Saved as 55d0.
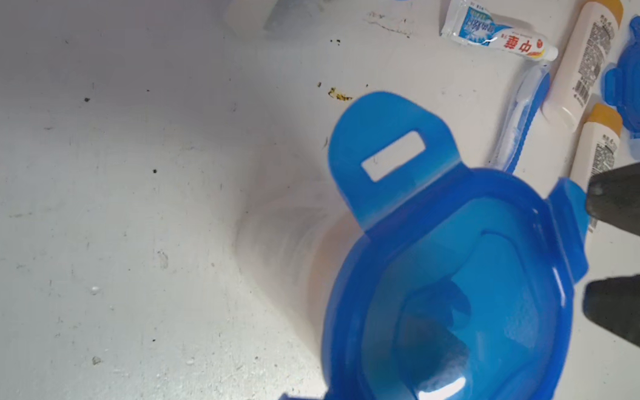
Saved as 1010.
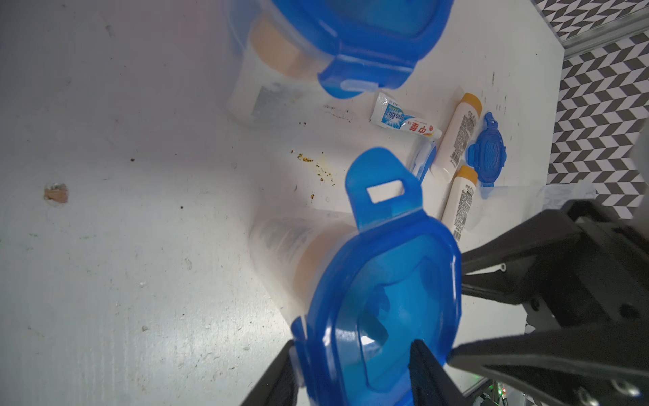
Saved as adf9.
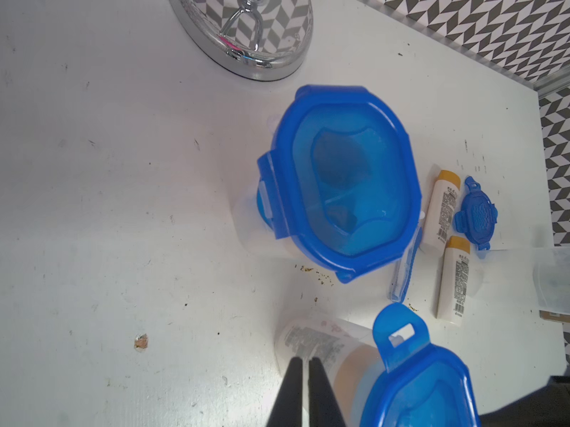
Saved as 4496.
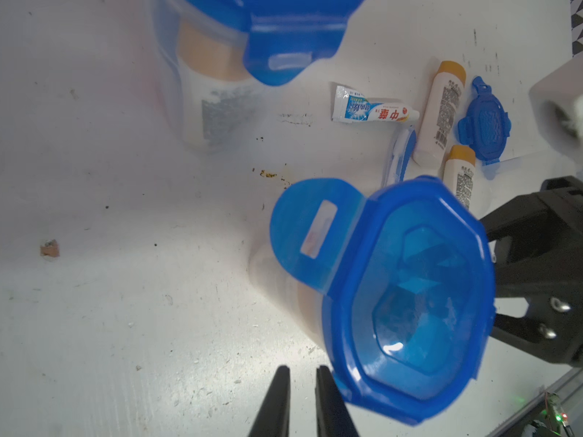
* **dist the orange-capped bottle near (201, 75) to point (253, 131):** 12 centimeters
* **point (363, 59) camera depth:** 27 centimeters
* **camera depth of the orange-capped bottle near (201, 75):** 10 centimeters
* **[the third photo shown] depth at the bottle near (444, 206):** 33 centimeters
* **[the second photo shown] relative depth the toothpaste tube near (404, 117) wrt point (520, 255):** 13 centimeters
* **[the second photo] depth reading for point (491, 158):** 38 centimeters
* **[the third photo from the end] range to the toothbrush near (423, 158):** 29 centimeters
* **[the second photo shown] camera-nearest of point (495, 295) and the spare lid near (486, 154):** Point (495, 295)
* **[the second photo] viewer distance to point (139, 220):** 15 centimeters
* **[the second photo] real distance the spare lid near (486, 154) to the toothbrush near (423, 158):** 15 centimeters
